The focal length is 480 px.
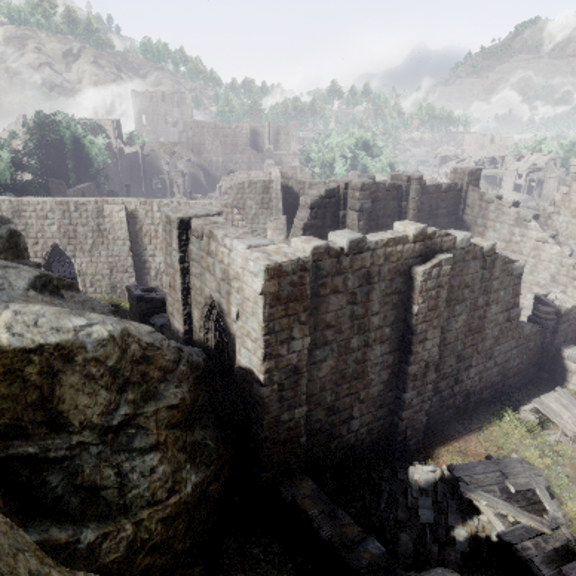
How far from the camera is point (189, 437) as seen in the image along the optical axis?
10001mm

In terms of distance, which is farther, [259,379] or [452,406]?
[452,406]

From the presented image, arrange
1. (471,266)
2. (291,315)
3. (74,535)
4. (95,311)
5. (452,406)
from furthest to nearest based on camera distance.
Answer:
(452,406)
(471,266)
(95,311)
(291,315)
(74,535)

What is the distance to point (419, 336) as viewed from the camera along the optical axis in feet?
45.4

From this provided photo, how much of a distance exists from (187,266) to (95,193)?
4423 centimetres

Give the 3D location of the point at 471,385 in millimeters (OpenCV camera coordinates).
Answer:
(6932, 3692, 17251)

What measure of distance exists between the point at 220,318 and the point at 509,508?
368 inches

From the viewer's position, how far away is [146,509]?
7.91m

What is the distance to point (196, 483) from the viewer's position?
955 centimetres

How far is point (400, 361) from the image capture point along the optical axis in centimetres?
1429

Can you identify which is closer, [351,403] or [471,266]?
[351,403]

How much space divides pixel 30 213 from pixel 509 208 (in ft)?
93.6

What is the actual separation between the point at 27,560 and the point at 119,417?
3501 mm

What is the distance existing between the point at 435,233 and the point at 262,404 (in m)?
6.86

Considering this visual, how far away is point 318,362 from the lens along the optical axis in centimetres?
1240

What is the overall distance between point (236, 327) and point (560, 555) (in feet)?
31.8

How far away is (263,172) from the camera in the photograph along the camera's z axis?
2798 inches

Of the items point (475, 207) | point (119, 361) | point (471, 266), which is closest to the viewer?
point (119, 361)

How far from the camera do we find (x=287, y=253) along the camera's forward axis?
10894mm

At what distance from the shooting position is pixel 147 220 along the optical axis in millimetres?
31325

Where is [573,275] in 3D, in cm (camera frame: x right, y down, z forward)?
(1452, -60, 2329)

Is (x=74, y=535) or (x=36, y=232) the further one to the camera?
(x=36, y=232)

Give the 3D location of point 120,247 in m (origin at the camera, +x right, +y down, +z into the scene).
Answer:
(-10.60, -2.49, 31.53)
